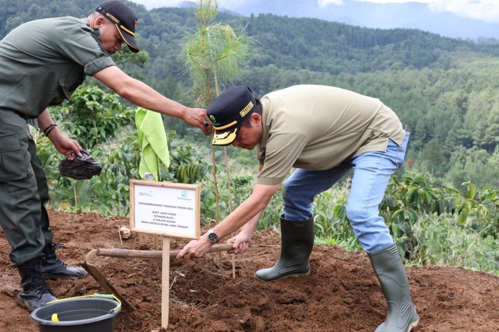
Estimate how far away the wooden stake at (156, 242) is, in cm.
339.6
